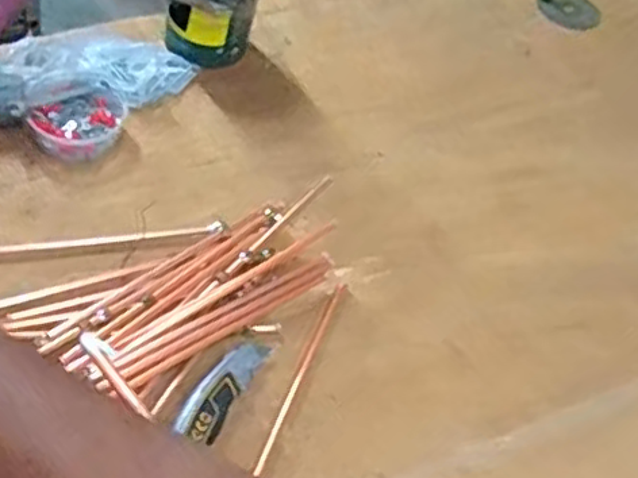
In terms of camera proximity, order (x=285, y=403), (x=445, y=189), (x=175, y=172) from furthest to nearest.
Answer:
(x=445, y=189)
(x=175, y=172)
(x=285, y=403)

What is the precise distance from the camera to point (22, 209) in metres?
0.771

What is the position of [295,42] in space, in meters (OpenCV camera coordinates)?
(-0.039, -0.246, 1.043)

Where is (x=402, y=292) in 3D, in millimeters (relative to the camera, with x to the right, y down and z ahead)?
(81, 58, 828)

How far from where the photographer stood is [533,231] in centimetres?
92.8

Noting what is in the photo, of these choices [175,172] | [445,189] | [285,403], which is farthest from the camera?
[445,189]

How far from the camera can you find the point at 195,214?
2.664 ft

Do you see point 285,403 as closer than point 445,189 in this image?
Yes

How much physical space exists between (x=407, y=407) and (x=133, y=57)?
1.713 ft

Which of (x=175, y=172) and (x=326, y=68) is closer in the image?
(x=175, y=172)

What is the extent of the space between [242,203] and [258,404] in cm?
24.2

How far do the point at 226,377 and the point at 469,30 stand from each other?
2.227 ft

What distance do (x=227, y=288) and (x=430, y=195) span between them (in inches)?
11.69

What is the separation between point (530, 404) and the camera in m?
0.764

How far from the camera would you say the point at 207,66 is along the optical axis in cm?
97.6

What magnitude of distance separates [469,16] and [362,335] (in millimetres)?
583

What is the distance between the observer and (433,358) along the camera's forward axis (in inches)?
30.57

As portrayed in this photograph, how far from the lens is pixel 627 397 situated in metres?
0.798

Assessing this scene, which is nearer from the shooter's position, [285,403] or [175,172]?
[285,403]

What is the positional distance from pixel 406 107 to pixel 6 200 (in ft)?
1.663

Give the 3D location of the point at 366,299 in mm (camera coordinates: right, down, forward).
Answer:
(45, 64, 808)

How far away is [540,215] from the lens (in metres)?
0.947

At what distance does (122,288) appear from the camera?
2.367 ft
